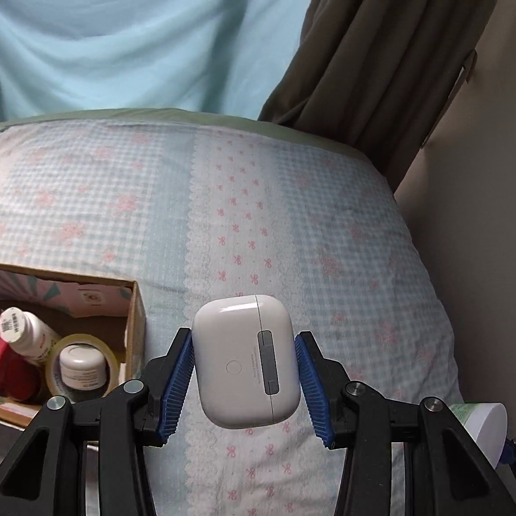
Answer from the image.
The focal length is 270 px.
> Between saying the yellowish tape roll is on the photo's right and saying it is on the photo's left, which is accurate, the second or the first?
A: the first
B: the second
B
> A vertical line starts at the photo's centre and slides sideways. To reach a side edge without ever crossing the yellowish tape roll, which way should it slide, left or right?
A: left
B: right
B
